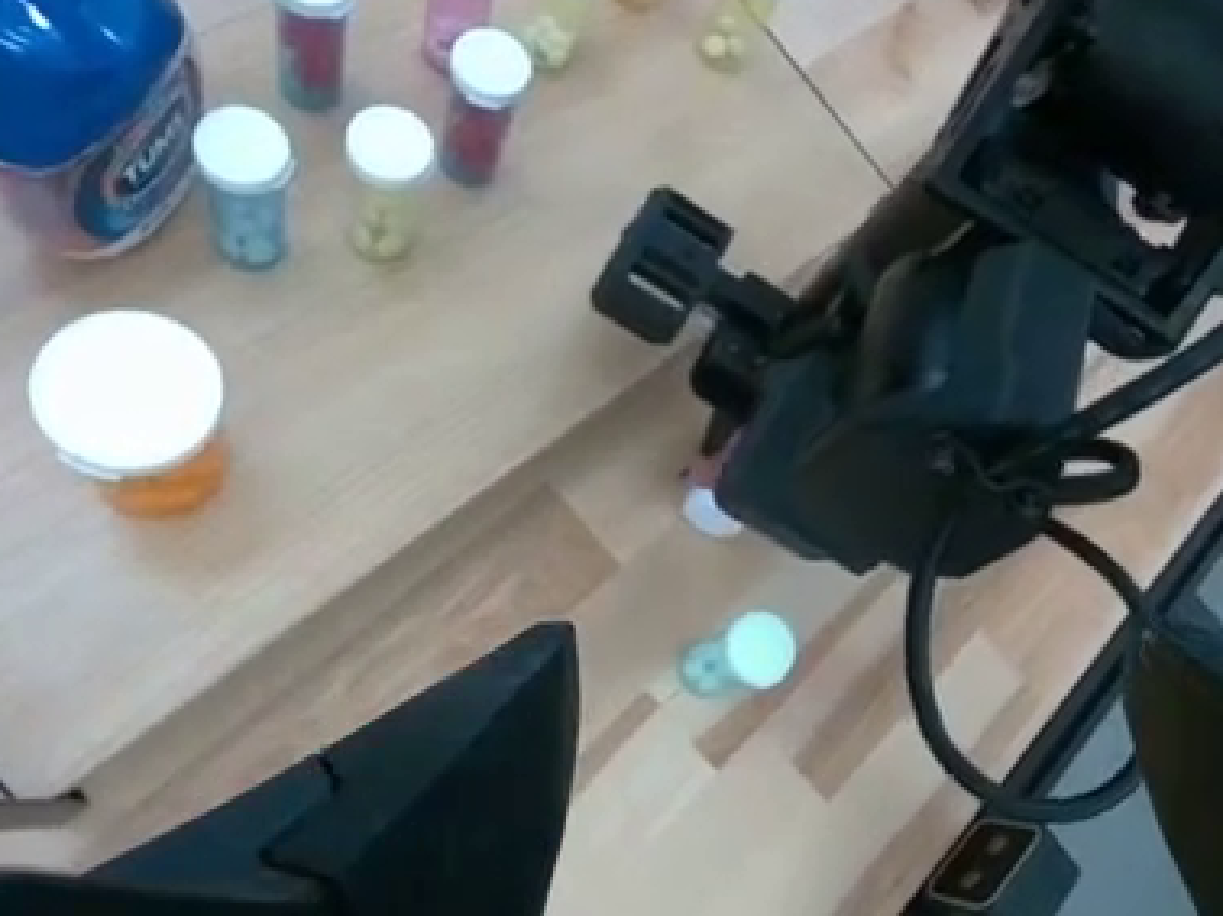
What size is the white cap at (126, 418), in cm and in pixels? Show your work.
True size ≈ 4.6 cm
Endpoints: (126, 312), (126, 477)
Apparent size = 477 - 312 = 165 px
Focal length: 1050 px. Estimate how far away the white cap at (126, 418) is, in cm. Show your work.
Depth = focal length × true size / apparent size = 1050 × 4.6 / 165 = 29.3 cm
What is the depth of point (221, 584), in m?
0.332
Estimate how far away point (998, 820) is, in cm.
43.9
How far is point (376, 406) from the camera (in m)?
0.367
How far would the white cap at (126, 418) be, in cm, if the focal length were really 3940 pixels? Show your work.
Depth = focal length × true size / apparent size = 3940 × 4.6 / 165 = 109.8 cm
